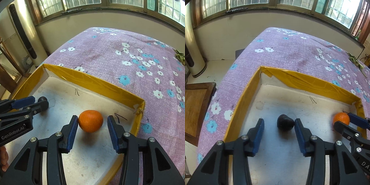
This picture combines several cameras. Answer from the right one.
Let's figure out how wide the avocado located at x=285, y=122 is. 2.5 cm
